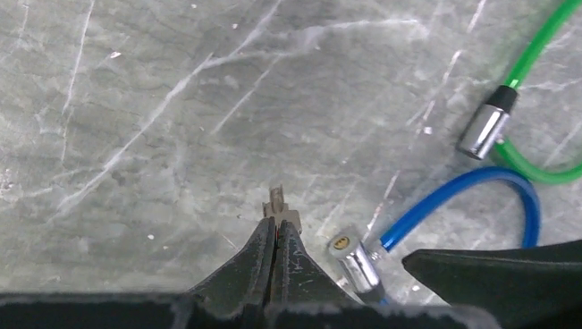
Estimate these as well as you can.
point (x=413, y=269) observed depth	19 cm
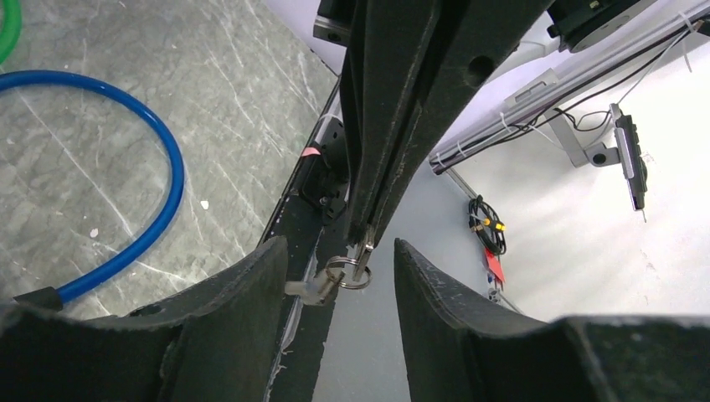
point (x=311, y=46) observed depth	71 cm
